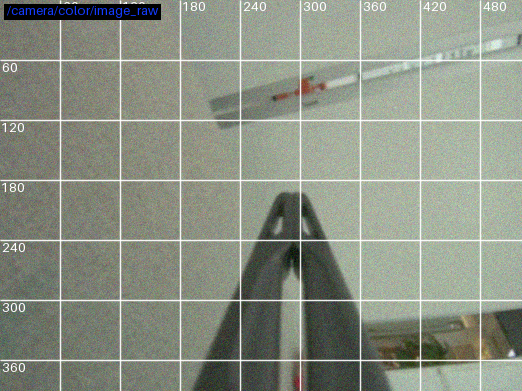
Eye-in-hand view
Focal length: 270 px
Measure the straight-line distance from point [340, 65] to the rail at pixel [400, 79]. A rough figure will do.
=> 6 inches
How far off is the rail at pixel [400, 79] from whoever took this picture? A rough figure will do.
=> 22 inches
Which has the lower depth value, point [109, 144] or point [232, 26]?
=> point [109, 144]
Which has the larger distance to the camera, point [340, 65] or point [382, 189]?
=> point [382, 189]
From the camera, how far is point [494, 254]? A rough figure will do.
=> 32 inches
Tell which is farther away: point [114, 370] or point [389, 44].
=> point [389, 44]
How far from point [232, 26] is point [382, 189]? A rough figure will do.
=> 22 inches
